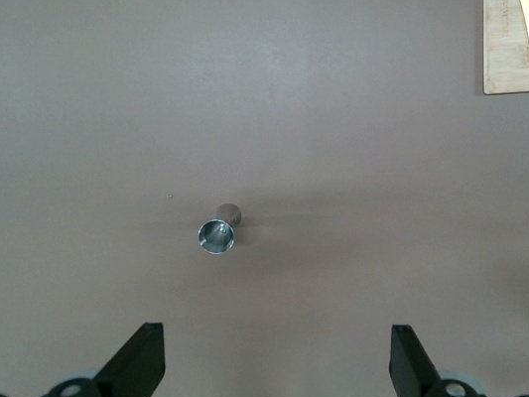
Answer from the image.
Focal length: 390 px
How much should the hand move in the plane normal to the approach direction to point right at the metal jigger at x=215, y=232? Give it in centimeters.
left 12.1 cm, down 4.4 cm
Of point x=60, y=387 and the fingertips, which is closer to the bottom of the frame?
point x=60, y=387
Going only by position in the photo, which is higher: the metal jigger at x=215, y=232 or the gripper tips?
the metal jigger at x=215, y=232
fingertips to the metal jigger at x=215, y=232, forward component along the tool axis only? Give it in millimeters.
403 mm
